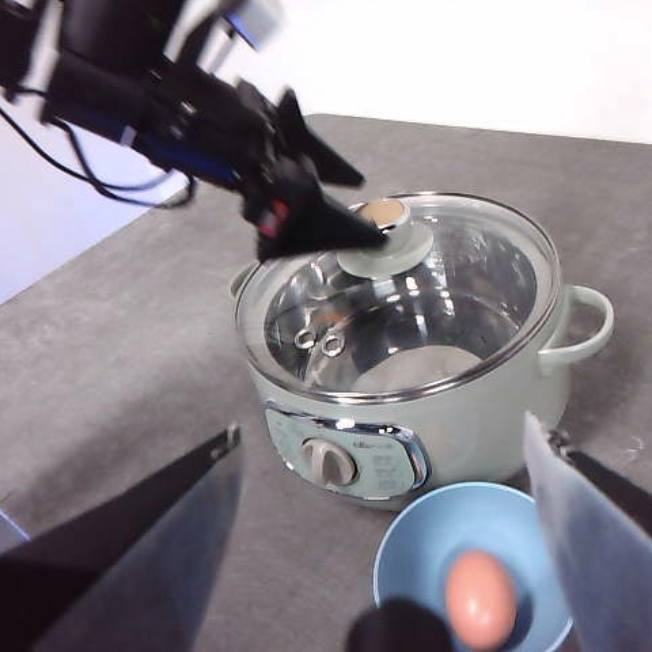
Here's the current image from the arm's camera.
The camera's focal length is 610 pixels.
Question: Let's figure out how wide the steamer is. (Unit: metres)
Answer: 0.239

Question: Could you work out the distance between the egg at pixel (482, 603) and the blue plate at pixel (406, 541) (metres)?
Answer: 0.060

